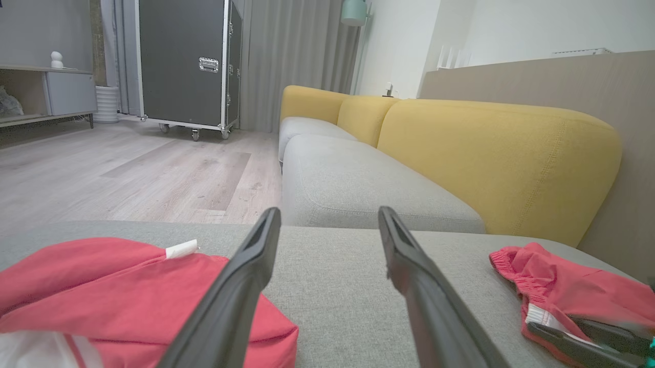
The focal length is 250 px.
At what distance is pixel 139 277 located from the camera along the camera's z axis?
18.8 cm

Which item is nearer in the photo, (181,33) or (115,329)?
(115,329)

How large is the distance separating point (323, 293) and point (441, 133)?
99.6cm

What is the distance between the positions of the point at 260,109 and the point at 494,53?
2732 mm

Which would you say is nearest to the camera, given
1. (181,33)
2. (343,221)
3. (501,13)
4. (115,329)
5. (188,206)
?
(115,329)

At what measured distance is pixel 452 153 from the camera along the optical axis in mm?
968

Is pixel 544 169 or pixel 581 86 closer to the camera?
pixel 544 169

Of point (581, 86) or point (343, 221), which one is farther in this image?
point (581, 86)

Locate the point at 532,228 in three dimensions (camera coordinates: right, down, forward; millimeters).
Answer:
(589, 95, 700)

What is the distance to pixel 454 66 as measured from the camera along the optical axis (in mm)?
1757

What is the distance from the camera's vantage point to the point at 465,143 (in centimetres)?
90.8

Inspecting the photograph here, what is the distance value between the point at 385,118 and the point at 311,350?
1.599m

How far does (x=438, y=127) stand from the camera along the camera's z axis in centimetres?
108.2

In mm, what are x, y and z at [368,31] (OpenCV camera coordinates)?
(491, -1973, 2953)

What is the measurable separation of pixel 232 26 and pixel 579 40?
97.71 inches

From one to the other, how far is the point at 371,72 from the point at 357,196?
254.2 cm

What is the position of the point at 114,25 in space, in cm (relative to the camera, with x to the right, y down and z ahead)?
(-246.3, -197.3, 272.7)

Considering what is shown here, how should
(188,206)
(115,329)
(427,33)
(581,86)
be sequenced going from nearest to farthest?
(115,329)
(581,86)
(188,206)
(427,33)

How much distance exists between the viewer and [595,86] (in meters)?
0.780

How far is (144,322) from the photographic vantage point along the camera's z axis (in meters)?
0.165

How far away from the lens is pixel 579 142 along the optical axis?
62.3 cm

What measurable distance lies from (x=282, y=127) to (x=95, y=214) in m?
1.528

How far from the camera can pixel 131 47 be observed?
110.34 inches
